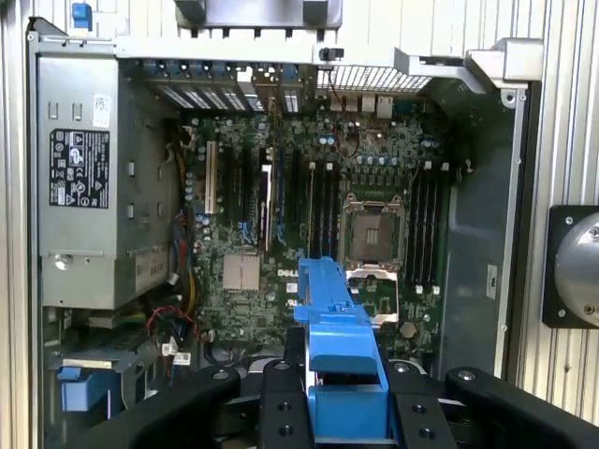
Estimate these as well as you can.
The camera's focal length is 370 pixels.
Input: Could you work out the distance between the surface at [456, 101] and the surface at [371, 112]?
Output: A string stretched from the surface at [456, 101] to the surface at [371, 112] would measure 10.3 cm.
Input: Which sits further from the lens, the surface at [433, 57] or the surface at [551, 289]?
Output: In terms of distance to the camera, between the surface at [551, 289] and the surface at [433, 57] the larger belongs to the surface at [551, 289].
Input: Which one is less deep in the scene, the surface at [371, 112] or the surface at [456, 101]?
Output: Out of the surface at [371, 112] and the surface at [456, 101], closest to the camera is the surface at [456, 101].
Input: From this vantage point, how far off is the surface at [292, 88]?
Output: The camera sees the surface at [292, 88] at a depth of 34.0 cm.
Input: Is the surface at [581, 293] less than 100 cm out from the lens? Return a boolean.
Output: True
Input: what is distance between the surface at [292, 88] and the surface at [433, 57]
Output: The 3D distance between the surface at [292, 88] and the surface at [433, 57] comes to 12.5 cm.
